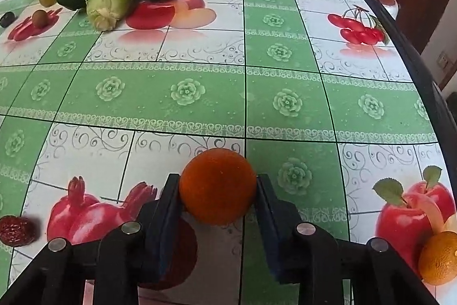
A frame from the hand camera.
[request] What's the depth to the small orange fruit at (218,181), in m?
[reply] Around 0.102 metres
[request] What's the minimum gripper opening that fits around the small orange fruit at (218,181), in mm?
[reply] Around 34 millimetres
